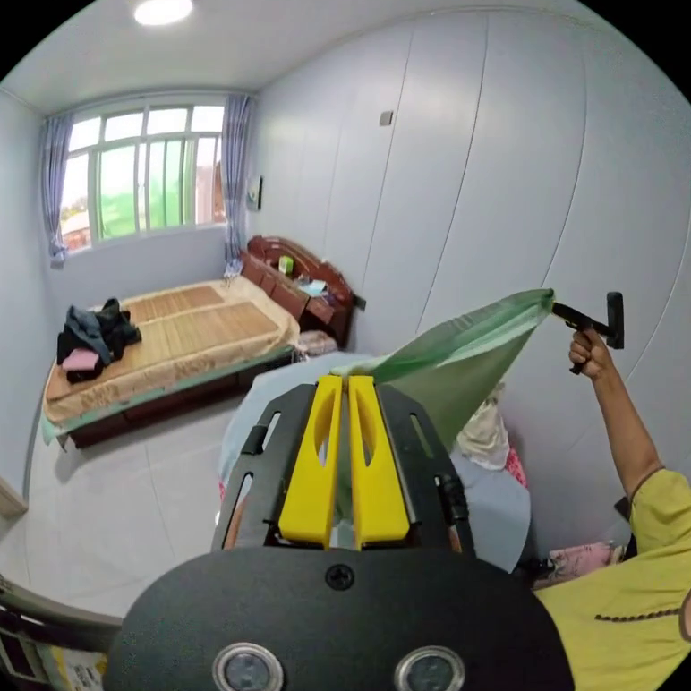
Let me know the depth of the spot at 153,501. Reply in plain English. -> 1.14 metres.
Let me know the depth of the spot at 187,209. Reply in plain English. -> 2.71 metres.
Let me know the depth of the spot at 294,371. Reply in plain English. -> 1.30 metres.
Let me know the depth of the spot at 216,381. Reply in plain English. -> 1.92 metres.
Let me know the depth of the spot at 512,423. Reply in plain English. -> 1.20 metres.
Let me know the depth of the spot at 275,336. Reply in plain English. -> 2.06 metres.
What distance is the spot at 244,228 from the camera at? Reply in plain English. -> It's roughly 3.18 metres from the lens.
If you measured straight from the spot at 216,381 to the spot at 244,228 with a ruler, what would you get? Reply in plain English. -> Somewhere around 2.33 metres.
